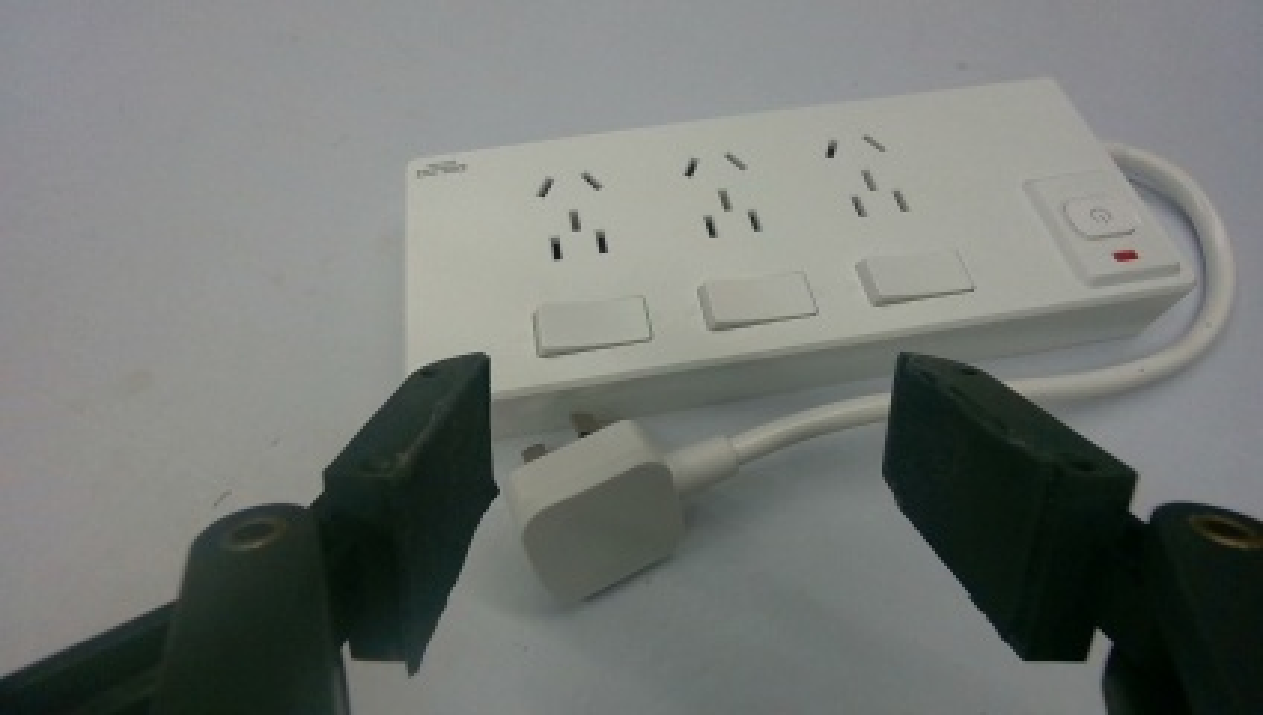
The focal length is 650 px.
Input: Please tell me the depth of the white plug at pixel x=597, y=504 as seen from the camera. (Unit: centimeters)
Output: Roughly 13.8 centimeters from the viewpoint.
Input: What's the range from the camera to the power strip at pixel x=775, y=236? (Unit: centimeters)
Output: Depth: 18.0 centimeters.
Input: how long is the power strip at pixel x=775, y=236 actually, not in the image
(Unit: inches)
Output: That's around 8.2 inches.
